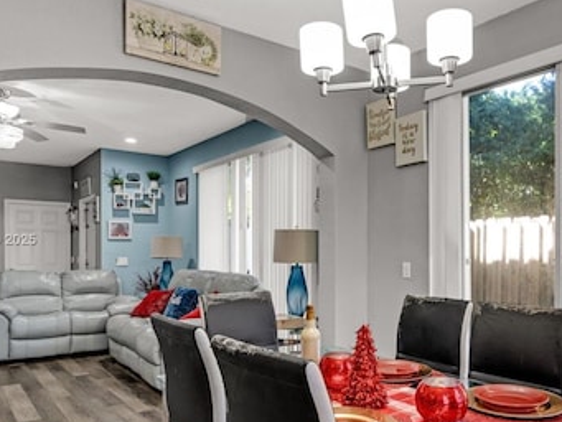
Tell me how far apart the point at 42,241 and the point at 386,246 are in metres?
7.09

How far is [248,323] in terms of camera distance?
2.33 meters

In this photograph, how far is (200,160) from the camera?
6.88m

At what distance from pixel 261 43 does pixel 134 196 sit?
4.72 m

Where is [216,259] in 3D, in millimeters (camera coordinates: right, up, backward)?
(-803, -654, -6581)

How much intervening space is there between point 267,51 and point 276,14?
0.42 metres

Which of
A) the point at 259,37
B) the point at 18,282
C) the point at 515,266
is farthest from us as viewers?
the point at 18,282

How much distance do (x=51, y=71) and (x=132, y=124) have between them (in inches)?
129

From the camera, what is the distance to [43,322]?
5679 millimetres

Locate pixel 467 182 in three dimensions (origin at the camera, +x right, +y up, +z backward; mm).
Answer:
(1253, 192, -3143)

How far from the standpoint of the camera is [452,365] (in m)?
2.03

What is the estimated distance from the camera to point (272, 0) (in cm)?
290

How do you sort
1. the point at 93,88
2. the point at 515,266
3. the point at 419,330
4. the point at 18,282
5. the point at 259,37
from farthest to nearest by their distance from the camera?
the point at 18,282 > the point at 93,88 > the point at 259,37 > the point at 515,266 > the point at 419,330

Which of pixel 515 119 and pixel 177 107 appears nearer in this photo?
pixel 515 119

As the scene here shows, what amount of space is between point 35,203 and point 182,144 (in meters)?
3.39

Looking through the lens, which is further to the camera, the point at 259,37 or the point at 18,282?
the point at 18,282

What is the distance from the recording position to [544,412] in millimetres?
1320

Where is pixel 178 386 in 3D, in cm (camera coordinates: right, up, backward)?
(-32, -57, -161)

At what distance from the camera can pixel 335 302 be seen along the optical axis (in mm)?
3651

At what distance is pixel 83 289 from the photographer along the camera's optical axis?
20.7 ft

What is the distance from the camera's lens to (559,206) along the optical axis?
2547mm

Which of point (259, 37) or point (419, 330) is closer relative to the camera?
point (419, 330)

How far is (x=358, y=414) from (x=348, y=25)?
1166 mm
